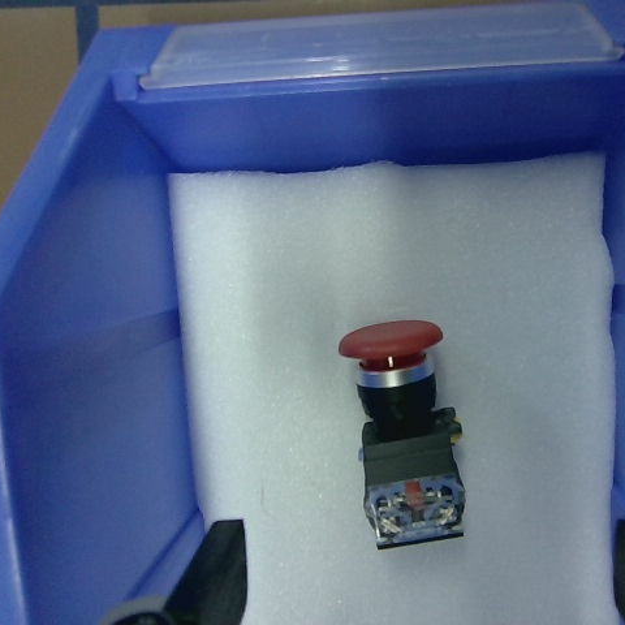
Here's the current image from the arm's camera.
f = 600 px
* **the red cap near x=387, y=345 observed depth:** 207 millimetres
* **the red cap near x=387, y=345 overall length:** 37 millimetres
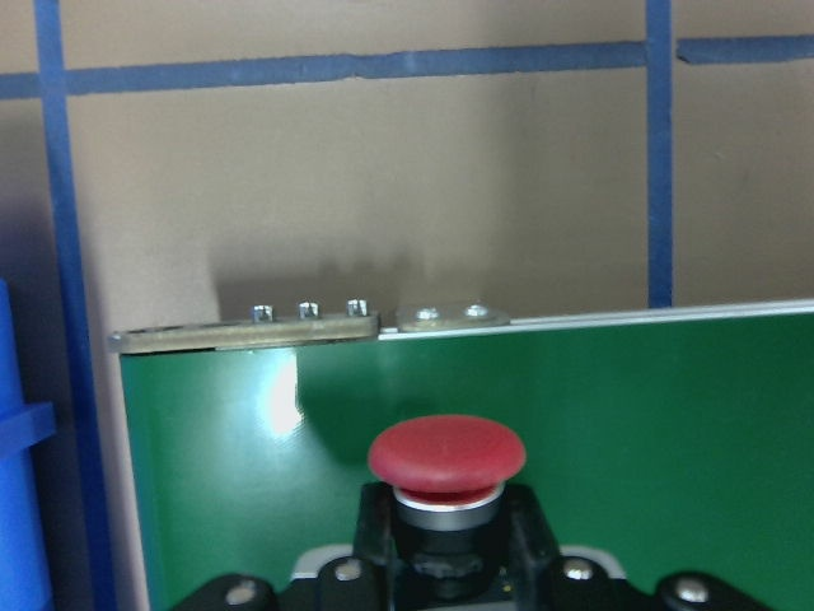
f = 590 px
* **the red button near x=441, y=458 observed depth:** 146 millimetres
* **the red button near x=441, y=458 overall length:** 40 millimetres
